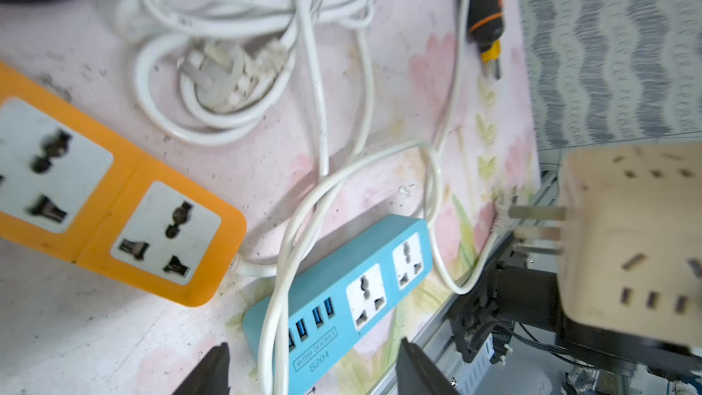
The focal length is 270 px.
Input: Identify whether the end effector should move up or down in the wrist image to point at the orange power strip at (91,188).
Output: Up, as the camera sees it.
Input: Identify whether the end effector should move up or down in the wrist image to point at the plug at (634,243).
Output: Up, as the camera sees it.
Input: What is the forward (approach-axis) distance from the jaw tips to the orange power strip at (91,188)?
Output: Around 35mm to go.
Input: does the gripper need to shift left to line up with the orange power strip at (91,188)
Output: yes
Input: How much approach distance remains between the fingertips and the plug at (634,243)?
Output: About 14mm.
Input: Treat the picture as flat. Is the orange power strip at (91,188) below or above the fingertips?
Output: In the picture, the orange power strip at (91,188) is above the fingertips.
